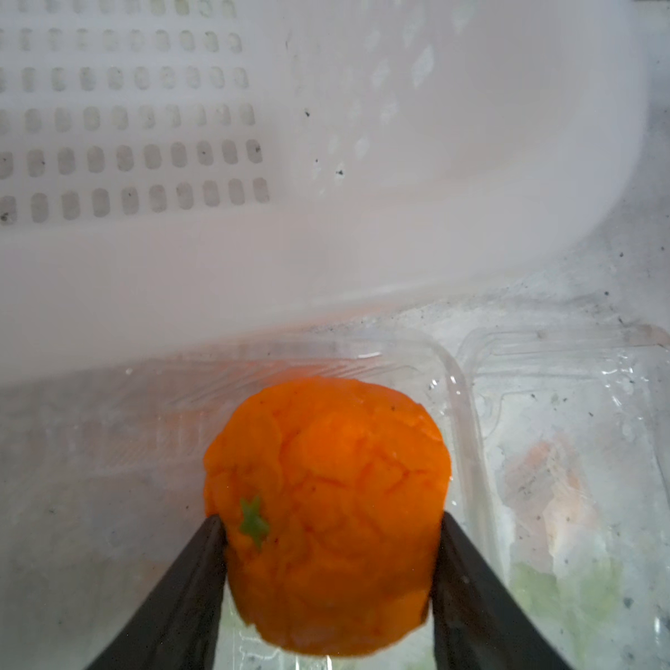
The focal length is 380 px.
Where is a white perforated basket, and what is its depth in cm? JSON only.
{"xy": [99, 182], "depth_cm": 13.8}
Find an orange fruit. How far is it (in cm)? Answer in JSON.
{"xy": [326, 462], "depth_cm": 8.2}
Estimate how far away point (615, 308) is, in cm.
17.4
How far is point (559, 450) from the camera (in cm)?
15.6
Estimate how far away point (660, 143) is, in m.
0.20
